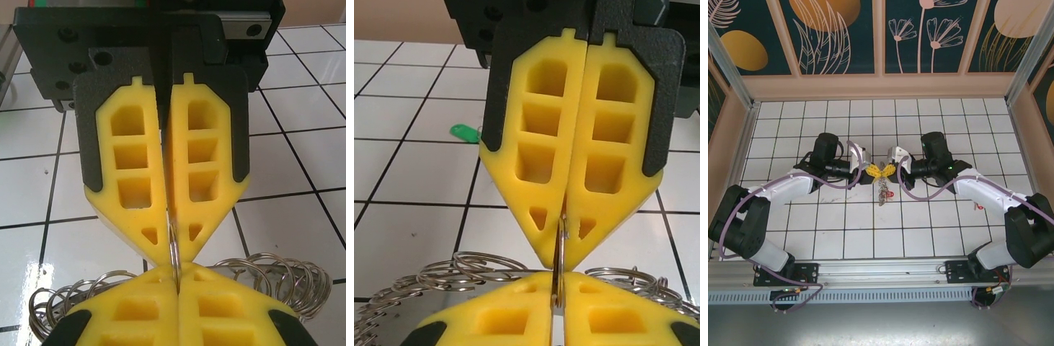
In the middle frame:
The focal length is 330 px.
What's the approach distance from the fingertips to the green tag at (463,133)?
Options: 545 millimeters | 317 millimeters

317 millimeters

how far is the green tag at (463,133) off the gripper centerline, left or right?
Options: left: 117 millimeters | right: 117 millimeters

left: 117 millimeters

